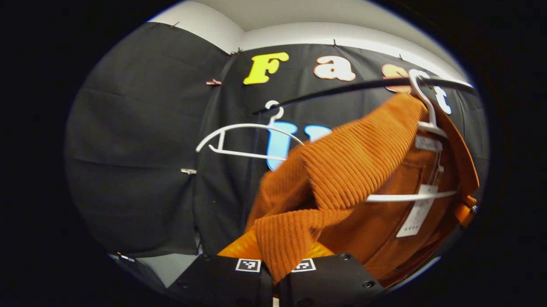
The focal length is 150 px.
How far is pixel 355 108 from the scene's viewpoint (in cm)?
56.6

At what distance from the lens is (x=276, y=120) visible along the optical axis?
2.356 ft

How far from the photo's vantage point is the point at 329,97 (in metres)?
0.619

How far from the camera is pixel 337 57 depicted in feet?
1.989

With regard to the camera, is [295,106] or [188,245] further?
[188,245]

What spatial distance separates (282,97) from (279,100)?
2.8cm

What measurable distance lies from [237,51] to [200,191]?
1386 mm

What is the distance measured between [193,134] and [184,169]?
288 mm

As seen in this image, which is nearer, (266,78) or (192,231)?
(266,78)

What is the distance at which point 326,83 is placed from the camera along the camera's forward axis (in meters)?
0.625

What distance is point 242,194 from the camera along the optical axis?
79.5 cm

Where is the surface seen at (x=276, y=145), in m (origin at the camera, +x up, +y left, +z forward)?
(0.045, -0.017, 0.706)

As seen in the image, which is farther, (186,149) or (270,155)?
(186,149)

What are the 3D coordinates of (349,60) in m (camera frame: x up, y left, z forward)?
(0.626, -0.443, 0.577)

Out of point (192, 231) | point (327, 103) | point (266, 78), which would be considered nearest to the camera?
point (327, 103)

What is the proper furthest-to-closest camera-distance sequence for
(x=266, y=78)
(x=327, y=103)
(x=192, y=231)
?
1. (x=192, y=231)
2. (x=266, y=78)
3. (x=327, y=103)

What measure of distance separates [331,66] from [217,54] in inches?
37.17

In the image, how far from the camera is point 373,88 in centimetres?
15.0

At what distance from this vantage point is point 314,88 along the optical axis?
2.134 feet

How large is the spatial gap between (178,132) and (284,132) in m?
0.763

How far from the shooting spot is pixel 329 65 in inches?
24.52

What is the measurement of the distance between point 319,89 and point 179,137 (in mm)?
910

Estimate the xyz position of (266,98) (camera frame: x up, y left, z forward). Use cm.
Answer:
(35.7, 4.3, 76.1)
